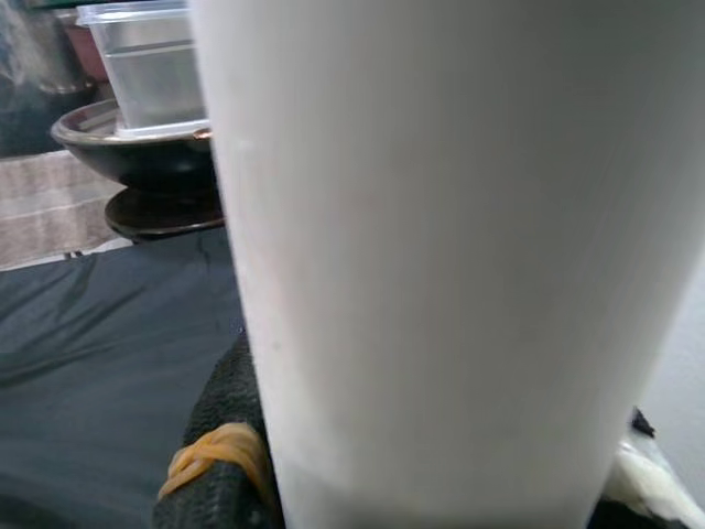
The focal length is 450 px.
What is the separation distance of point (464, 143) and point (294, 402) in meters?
0.042

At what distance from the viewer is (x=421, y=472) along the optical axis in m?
0.062

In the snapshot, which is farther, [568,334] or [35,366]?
[35,366]

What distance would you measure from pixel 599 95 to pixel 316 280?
1.38 inches

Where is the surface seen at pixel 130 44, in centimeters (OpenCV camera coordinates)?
(-23.4, -22.5, 46.4)

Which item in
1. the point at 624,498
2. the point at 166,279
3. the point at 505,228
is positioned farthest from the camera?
the point at 166,279

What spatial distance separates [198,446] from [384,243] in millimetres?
45

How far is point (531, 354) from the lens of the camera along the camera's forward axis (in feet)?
0.171

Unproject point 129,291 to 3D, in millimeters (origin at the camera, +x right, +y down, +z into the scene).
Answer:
(-197, 28, 389)

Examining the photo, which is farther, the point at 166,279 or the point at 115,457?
the point at 166,279

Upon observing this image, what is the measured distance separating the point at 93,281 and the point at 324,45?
1.430 ft

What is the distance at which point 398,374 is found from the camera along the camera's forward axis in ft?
0.180

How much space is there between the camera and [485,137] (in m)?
0.044

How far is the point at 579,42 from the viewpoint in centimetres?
4.1

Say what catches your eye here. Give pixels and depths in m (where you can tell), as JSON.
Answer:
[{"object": "yellow band", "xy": [215, 451]}, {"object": "white leg", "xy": [440, 252], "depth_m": 0.048}]

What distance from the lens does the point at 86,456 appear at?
0.250 m

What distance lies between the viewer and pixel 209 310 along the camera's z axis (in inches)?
14.11

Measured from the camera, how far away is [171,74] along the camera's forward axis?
1.614 ft
